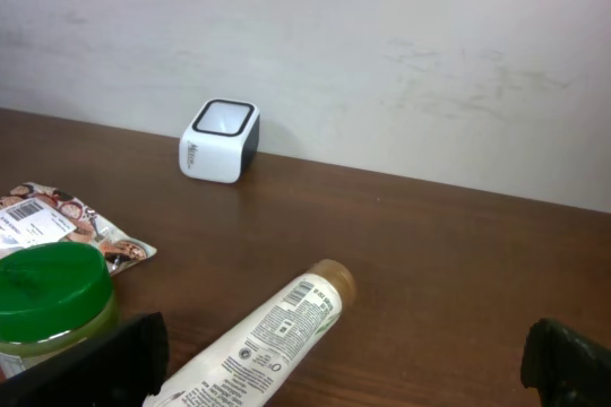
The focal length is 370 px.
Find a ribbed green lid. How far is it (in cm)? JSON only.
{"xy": [48, 284], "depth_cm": 21.6}
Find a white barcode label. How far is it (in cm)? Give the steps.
Position in the image: (31, 221)
Edge pixels: (17, 239), (46, 205)
Apparent size = √((46 - 17)² + (239 - 205)²) = 45 px
Actual size ≈ 3.8 cm
Depth = focal length · actual size / apparent size = 370 · 3.8 / 45 = 31.2 cm
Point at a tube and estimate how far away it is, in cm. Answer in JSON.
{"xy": [234, 374], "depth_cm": 23.1}
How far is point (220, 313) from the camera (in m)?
0.318
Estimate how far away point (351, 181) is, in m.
0.588
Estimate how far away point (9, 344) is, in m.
0.203
